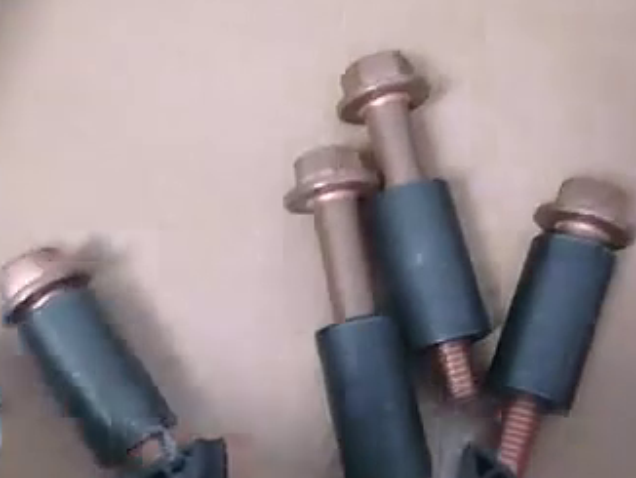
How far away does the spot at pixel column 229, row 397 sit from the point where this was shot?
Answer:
0.188 m
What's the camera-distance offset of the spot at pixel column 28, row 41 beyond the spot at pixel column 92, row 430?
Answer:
0.036 m
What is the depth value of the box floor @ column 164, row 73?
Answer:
0.208 m
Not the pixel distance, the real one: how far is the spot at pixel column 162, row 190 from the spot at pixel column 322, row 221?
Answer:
0.038 m
